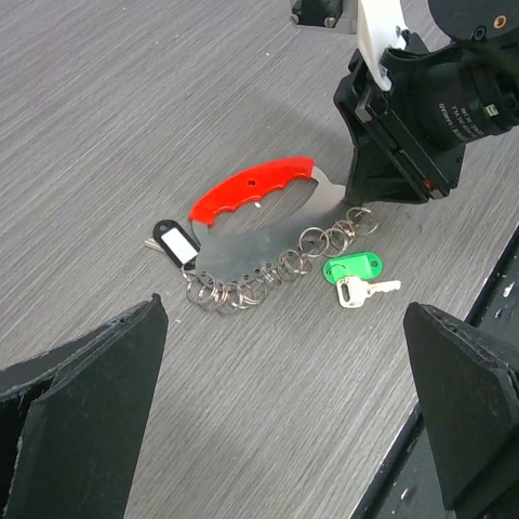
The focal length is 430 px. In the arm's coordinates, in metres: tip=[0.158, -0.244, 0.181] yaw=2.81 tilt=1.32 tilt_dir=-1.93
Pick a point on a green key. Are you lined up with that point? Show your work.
Green key: at (364, 265)
Where the gripper would land if lowered vertically: (266, 387)
Error right in the picture ≈ 0.075 m
Error up in the picture ≈ 0.093 m
Picture right, in the arm's axes = (cos(yaw), sin(yaw)) = (cos(2.81), sin(2.81)) = (-0.946, 0.326)
Picture up, in the arm's axes = (-sin(yaw), cos(yaw)) = (-0.326, -0.946)
Move = error right · picture right + error up · picture up = 0.075 · (-0.946, 0.326) + 0.093 · (-0.326, -0.946) = (-0.101, -0.064) m
Goal = tip + move = (0.158, -0.244) + (-0.101, -0.064) = (0.057, -0.308) m
Length of the move = √((-0.101)² + (-0.064)²) = 0.120 m
Lined up (within 0.02 m)? 0.120 ≥ 0.02, so no
